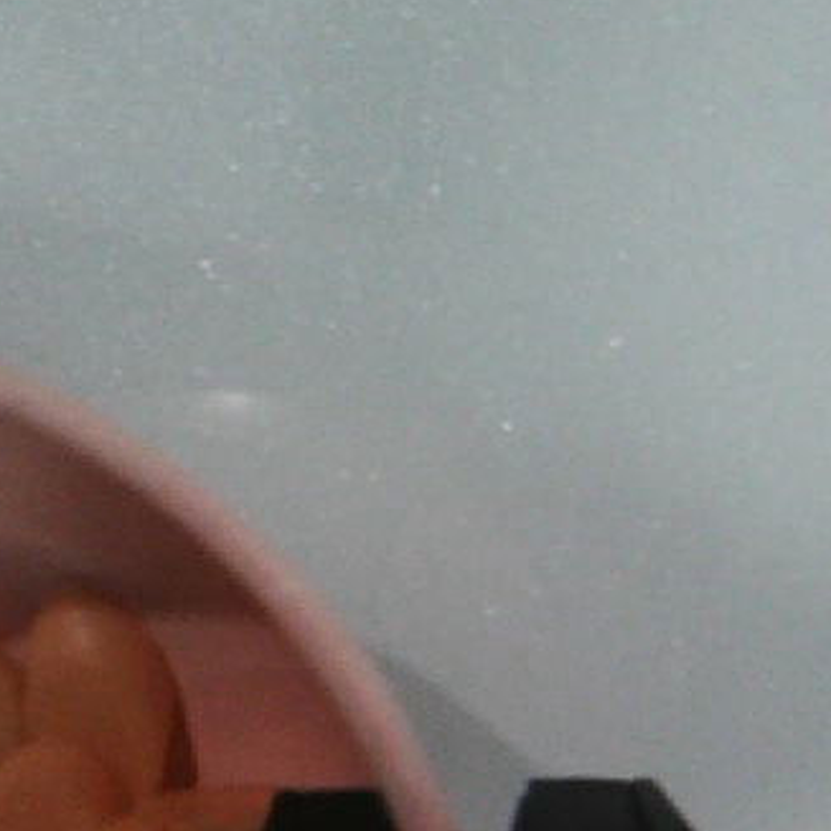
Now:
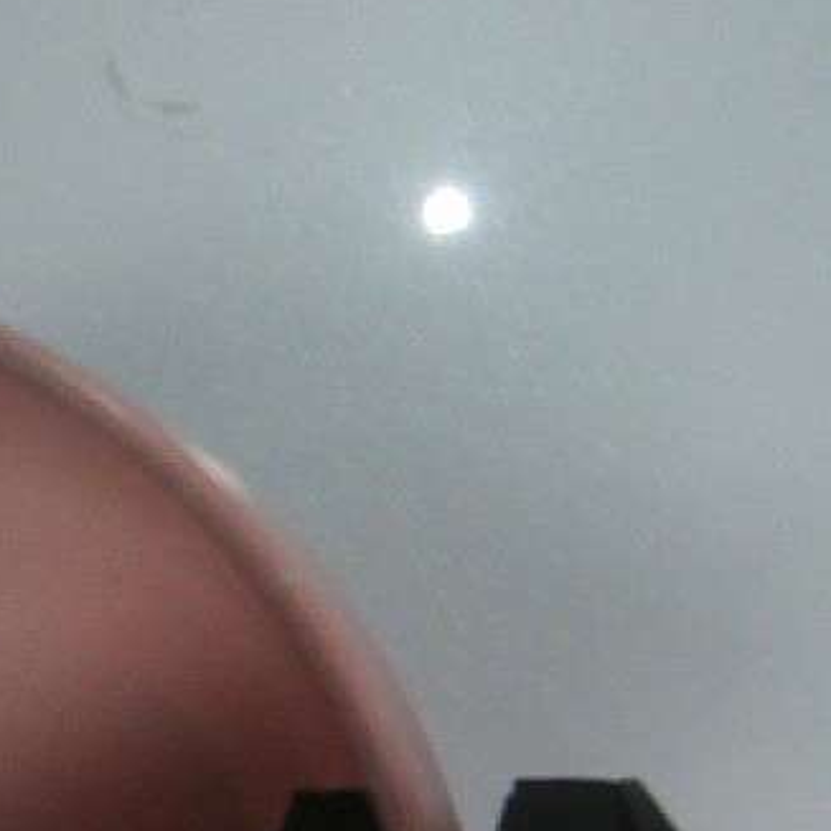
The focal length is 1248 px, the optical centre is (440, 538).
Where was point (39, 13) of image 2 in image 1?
out of view
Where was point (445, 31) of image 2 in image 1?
out of view
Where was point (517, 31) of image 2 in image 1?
out of view
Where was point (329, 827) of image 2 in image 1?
on the gripper
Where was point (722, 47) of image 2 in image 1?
out of view
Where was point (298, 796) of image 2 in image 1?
on the gripper
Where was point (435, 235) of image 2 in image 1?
out of view
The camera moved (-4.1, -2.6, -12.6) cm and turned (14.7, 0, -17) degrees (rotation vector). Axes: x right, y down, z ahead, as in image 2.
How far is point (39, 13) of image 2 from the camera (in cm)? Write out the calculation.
Match in image 1: out of view, so can't triangulate
Estimated depth ≈ 34.1 cm
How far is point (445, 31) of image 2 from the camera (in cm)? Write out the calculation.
Match in image 1: out of view, so can't triangulate
Estimated depth ≈ 32.6 cm
